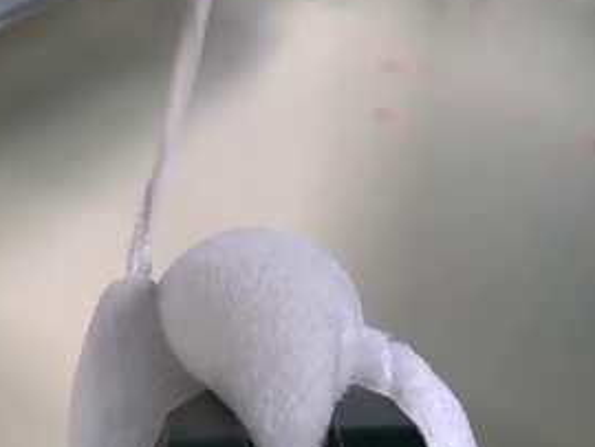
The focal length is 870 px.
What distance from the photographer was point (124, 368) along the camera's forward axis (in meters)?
0.092

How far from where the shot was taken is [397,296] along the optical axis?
0.742 ft

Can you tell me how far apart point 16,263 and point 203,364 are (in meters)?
0.126

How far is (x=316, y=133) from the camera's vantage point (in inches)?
10.93

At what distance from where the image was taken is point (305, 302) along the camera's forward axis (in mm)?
89

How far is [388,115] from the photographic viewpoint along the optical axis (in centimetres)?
29.9

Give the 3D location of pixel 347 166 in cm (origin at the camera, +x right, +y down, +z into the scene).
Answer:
(1.4, -1.7, 26.8)

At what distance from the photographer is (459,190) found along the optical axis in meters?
0.276

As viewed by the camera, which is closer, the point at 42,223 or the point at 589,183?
the point at 42,223

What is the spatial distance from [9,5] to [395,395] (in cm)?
22.2

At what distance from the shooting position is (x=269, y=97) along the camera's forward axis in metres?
0.286

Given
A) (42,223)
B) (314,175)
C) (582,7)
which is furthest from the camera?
(582,7)

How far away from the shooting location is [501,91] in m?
0.335

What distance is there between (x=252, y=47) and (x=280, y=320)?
0.767ft

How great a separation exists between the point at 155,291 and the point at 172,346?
0.036 feet

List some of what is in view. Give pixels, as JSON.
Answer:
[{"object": "thin white cord", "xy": [188, 53]}]

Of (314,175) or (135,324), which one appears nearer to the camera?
(135,324)

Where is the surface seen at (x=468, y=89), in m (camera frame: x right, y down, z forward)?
(0.061, -0.048, 0.330)
